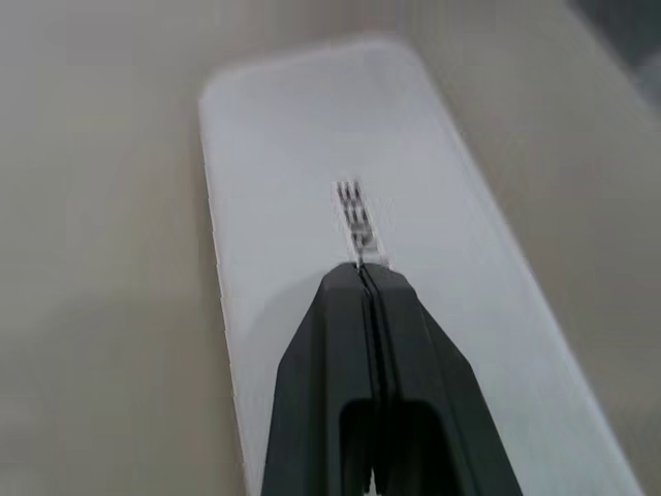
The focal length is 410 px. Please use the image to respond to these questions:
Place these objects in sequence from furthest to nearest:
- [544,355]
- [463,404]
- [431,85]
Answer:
[431,85] → [544,355] → [463,404]

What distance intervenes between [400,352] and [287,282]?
0.152 ft

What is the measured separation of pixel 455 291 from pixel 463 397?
0.043 metres

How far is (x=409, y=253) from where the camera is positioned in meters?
0.104

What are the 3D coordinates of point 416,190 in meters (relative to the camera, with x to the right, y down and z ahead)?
(0.024, -0.017, 0.112)

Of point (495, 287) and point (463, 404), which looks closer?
point (463, 404)

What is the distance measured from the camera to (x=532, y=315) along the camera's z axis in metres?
0.099

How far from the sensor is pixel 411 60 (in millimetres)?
135

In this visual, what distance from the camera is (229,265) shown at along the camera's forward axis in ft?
0.357

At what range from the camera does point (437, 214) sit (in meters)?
0.108

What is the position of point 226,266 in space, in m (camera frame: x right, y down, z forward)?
(-0.027, 0.004, 0.110)

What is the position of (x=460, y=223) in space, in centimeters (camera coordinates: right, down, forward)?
(3.5, -0.7, 10.7)

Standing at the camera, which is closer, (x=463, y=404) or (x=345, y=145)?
(x=463, y=404)

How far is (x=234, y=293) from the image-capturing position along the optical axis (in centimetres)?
10.5

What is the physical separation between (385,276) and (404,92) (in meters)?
0.071

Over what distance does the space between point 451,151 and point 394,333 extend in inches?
2.84

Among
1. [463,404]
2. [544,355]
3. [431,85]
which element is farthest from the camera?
[431,85]

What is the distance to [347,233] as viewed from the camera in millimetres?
107

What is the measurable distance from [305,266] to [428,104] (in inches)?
2.53

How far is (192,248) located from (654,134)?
0.154 m

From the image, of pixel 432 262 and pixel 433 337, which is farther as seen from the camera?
pixel 432 262

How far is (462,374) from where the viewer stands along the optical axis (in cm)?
6.3

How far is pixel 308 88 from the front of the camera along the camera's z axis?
0.130m
